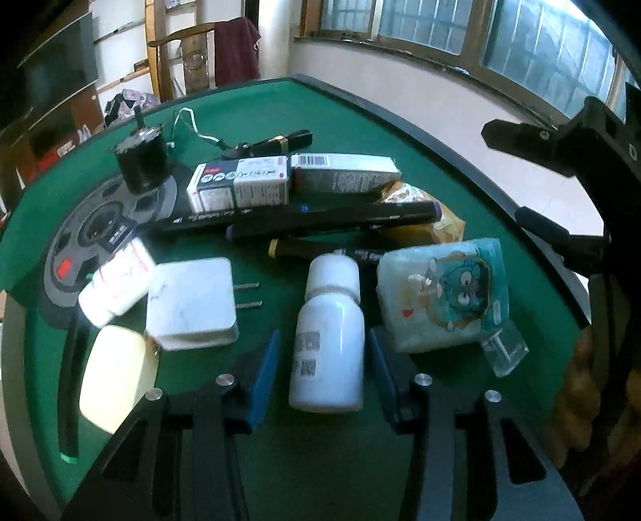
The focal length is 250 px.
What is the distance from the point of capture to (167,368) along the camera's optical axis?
0.12 metres

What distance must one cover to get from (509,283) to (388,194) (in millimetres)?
135

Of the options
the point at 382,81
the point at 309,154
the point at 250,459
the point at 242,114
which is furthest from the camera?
the point at 382,81

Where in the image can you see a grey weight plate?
(91, 237)

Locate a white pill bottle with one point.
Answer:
(327, 341)

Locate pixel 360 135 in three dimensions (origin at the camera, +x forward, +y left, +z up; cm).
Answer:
(29.2, -5.2, 18.4)

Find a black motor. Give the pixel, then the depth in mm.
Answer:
(140, 160), 174 mm

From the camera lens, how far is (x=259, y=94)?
39.4cm

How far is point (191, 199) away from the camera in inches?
6.37

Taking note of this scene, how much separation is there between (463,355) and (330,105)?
0.42 meters

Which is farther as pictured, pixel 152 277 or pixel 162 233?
pixel 162 233

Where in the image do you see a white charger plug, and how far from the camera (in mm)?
[192,305], 113 mm

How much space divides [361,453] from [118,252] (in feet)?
0.61

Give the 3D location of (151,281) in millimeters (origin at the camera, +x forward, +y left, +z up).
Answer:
(116, 97, -5)

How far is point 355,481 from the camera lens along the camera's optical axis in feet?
0.30

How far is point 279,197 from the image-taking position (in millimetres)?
174

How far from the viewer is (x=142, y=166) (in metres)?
0.18

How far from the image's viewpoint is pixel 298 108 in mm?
343

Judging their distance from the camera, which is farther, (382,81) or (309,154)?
(382,81)

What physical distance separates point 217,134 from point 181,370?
0.30m

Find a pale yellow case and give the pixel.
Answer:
[115,381]

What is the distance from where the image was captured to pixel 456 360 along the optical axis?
13.4cm

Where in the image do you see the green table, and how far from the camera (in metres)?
(321,461), 0.099 metres
